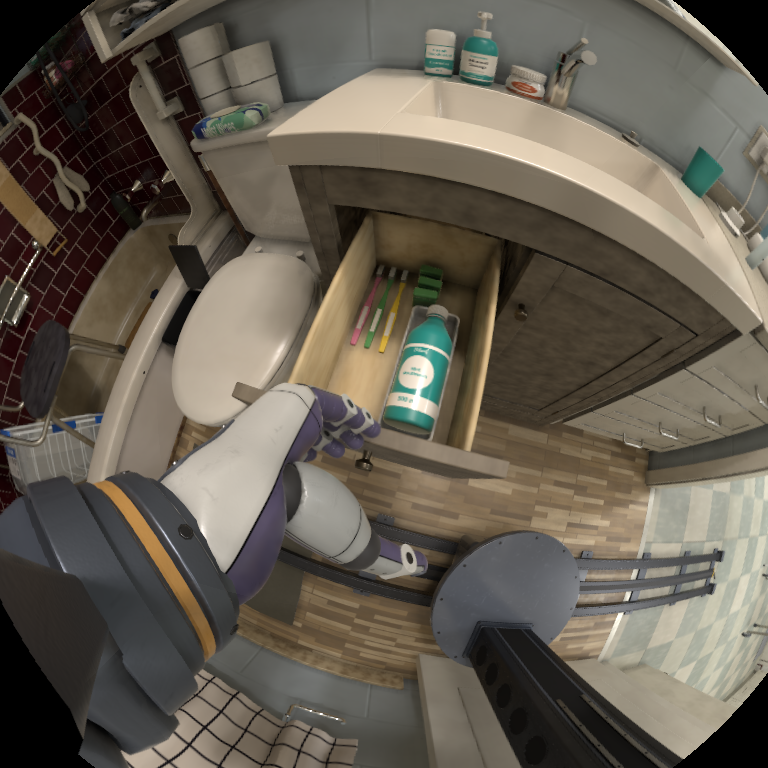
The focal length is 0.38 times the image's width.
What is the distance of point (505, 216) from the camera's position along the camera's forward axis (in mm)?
288

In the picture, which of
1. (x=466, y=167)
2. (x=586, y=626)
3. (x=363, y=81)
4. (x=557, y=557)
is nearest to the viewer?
(x=466, y=167)

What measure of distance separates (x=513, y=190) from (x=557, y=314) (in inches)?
10.13

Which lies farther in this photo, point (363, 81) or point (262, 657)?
point (262, 657)

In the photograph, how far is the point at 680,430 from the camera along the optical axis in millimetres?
595

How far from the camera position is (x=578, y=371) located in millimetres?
557

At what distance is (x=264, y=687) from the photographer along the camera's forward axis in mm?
462

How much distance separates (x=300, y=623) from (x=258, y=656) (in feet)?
0.700

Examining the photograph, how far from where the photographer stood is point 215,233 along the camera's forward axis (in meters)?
0.873

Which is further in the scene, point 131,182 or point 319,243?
point 131,182

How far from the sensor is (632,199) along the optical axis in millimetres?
194

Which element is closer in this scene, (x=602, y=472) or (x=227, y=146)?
(x=227, y=146)

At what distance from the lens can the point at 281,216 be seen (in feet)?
2.243

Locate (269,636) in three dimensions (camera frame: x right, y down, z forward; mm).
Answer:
(-431, 949, 734)

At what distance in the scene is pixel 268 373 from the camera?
613 millimetres

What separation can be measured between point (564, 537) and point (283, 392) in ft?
3.846

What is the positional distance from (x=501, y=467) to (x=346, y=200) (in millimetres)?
373

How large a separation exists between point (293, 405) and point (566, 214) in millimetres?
330

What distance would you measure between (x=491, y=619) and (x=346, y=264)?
89.6 centimetres

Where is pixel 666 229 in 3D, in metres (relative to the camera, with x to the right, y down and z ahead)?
(0.322, -0.176, 0.182)

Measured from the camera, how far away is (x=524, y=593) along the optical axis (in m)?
0.578

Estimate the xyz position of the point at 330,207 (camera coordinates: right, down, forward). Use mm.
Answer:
(-77, -255, 360)

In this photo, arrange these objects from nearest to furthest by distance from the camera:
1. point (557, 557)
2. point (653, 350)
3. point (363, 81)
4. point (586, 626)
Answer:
point (363, 81) → point (653, 350) → point (557, 557) → point (586, 626)
